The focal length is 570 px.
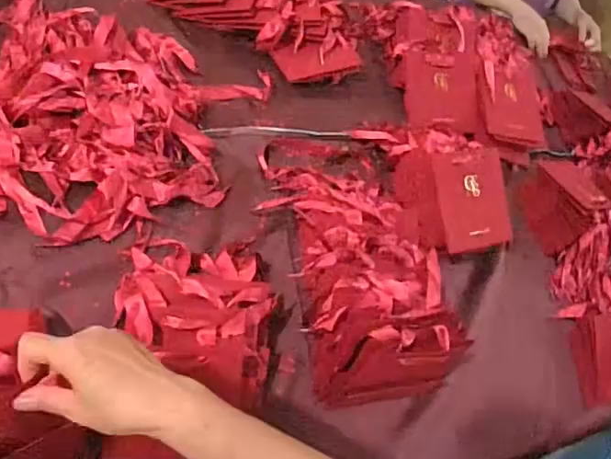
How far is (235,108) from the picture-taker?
803 mm

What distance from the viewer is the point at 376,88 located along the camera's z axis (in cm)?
94.5

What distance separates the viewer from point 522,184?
0.90 m

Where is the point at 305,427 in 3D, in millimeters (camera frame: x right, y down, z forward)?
(6, 226, 623)

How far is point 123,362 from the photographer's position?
34.4 cm

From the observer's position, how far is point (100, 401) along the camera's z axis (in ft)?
1.10

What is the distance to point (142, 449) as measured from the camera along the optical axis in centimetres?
54.1

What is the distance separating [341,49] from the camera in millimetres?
902

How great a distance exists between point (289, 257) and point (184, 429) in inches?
14.89

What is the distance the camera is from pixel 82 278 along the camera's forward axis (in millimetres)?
601

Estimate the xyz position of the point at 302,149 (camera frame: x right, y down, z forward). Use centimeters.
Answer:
(-0.4, -11.3, 80.0)

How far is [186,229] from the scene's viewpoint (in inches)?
26.57

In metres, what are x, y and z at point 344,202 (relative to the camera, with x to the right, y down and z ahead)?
(0.049, -0.034, 0.701)
